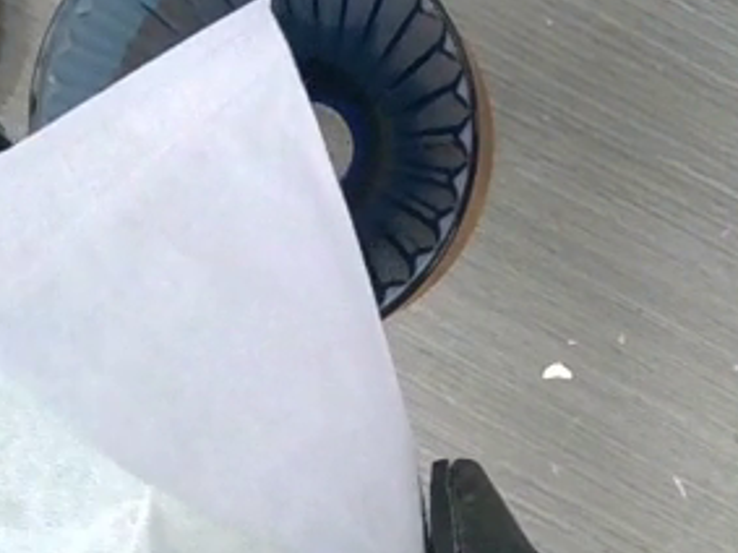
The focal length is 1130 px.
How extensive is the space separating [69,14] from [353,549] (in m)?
0.172

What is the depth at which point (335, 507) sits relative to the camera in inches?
4.37

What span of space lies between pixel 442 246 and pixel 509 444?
0.705 feet

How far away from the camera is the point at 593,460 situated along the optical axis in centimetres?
43.0

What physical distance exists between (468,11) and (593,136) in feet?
0.217

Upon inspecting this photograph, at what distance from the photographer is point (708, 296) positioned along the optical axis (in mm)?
421

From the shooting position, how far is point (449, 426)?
1.431 ft

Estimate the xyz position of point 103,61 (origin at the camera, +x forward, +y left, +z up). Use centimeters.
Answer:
(24.9, 5.6, 4.6)

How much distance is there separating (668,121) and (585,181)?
3.8 centimetres

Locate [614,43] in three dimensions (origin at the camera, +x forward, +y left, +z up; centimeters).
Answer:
(42.0, -9.2, 8.6)

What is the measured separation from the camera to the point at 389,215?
0.264m

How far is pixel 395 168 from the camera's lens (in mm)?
271

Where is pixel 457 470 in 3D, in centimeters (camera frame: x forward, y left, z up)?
(13.4, -1.1, -2.3)

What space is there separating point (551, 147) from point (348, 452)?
323mm

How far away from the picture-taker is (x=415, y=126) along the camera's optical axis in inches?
10.14

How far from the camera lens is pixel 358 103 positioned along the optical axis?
293 mm

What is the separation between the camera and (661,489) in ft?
1.403
